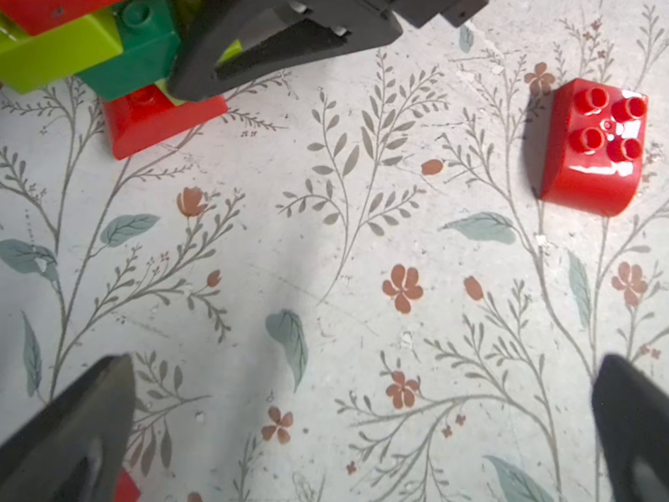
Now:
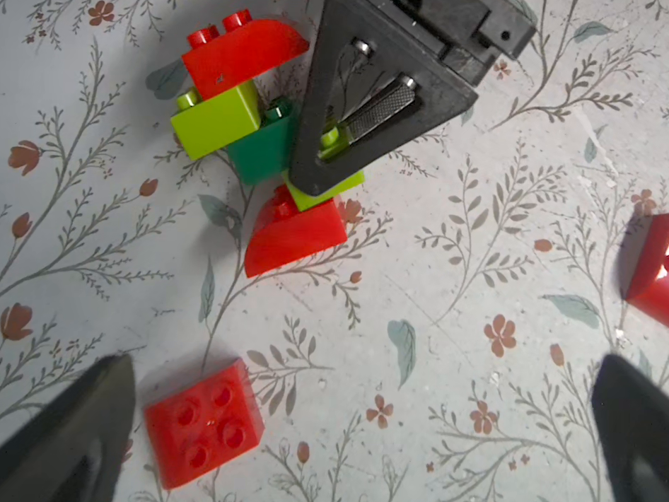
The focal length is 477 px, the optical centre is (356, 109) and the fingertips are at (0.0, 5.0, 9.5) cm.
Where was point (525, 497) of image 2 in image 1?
[469, 462]
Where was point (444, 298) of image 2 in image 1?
[327, 267]
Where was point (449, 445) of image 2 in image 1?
[368, 434]
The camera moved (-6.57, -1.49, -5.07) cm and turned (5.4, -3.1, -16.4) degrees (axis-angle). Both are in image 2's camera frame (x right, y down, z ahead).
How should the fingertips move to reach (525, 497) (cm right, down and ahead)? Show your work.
Same point in image 1: (469, 462)
Lens distortion: small
Corrected for the turn = (469, 462) rotated by (-5.4, 3.1, 16.4) degrees = (385, 564)
Disparity in x = 385 - 525 = -140 px
Pixels from centre = 385 - 356 = 29 px
Depth = (focal length * move right - pixels from centre * move ahead) / disparity = (477 * (-6.57) - 29 * (-5.07)) / (-140) = (-3133.89 - (-147.03)) / (-140) = -2986.86 / (-140) = 21.3 cm
Right of the camera ≈ 7.6 cm
Down from the camera ≈ 16.3 cm
Offset = (right, down, depth) - fingertips = (7.6, 16.3, 21.3) - (0.0, 5.0, 9.5) = (7.6, 11.3, 11.8) cm
Would the fingertips close on that exact spot? no
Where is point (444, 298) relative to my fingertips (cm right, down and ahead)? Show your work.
Same point in image 1: (327, 267)
Lens distortion: small
Corrected for the turn = (327, 267) rotated by (-5.4, 3.1, 16.4) degrees = (301, 306)
Disparity in x = 301 - 444 = -143 px
Pixels from centre = 301 - 356 = -55 px
Depth = (focal length * move right - pixels from centre * move ahead) / disparity = (477 * (-6.57) - (-55) * (-5.07)) / (-143) = (-3133.89 - 278.85) / (-143) = -3412.74 / (-143) = 23.9 cm
Right of the camera ≈ 4.4 cm
Down from the camera ≈ 8.8 cm
Offset = (right, down, depth) - fingertips = (4.4, 8.8, 23.9) - (0.0, 5.0, 9.5) = (4.4, 3.8, 14.4) cm
Would the fingertips close on that exact spot? no
